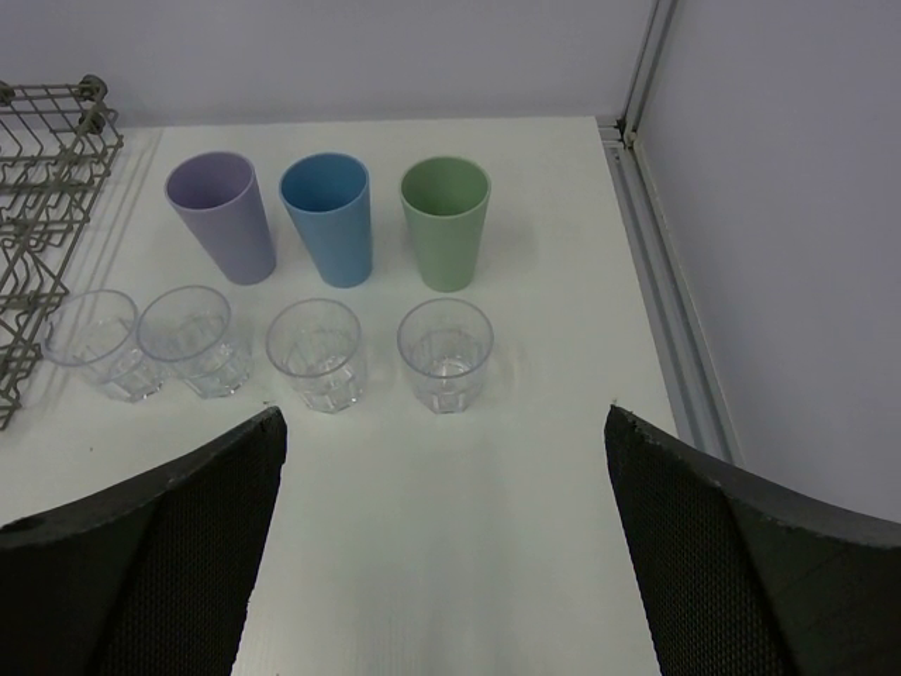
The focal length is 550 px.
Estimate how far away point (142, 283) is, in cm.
62.5
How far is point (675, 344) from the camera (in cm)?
57.8
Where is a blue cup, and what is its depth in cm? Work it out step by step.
Position in the image: (324, 189)
Endpoints: (322, 153), (330, 283)
Size in pixels = √((330 - 322)² + (283 - 153)²) = 130 px
Physical size ≈ 13.6 cm
Depth = focal length × physical size / size in pixels = 550 × 13.6 / 130 = 57.5 cm
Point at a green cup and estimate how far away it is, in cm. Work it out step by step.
Position in the image: (445, 190)
Endpoints: (428, 284), (451, 157)
Size in pixels = √((451 - 428)² + (284 - 157)²) = 129 px
Physical size ≈ 13.6 cm
Depth = focal length × physical size / size in pixels = 550 × 13.6 / 129 = 58.0 cm
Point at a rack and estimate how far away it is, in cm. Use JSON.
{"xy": [48, 154], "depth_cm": 74.8}
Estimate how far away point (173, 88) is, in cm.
74.0
